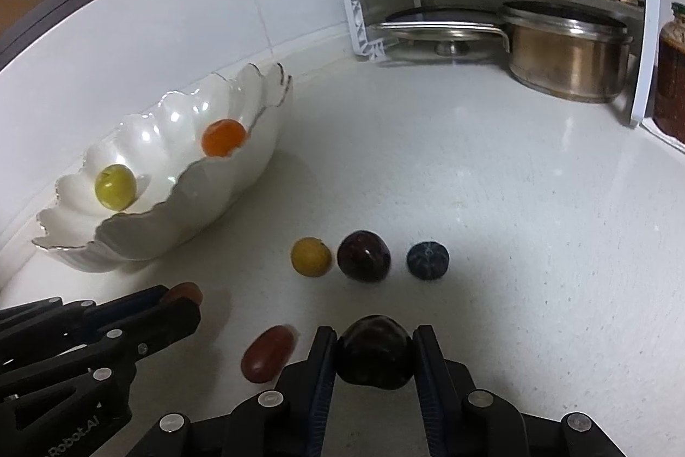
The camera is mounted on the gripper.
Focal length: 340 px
If the arm swaps the places of the yellow fruit near <310, 257> and the blueberry, which way does the blueberry travel in the image, left or right?
Answer: left
If the yellow fruit near <310, 257> and the dark plum were towed in a line straight toward the camera, would the dark plum be in front?
Answer: yes
Between the blueberry and the yellow fruit near <310, 257>, which has the smaller pixel column number, counting from the image's left edge: the yellow fruit near <310, 257> or the blueberry?
Answer: the yellow fruit
If a portrait-mode effect kept the foreground crisp and blurred the background, which of the dark plum or the yellow fruit near <310, 257> would end up blurrier?
Answer: the yellow fruit
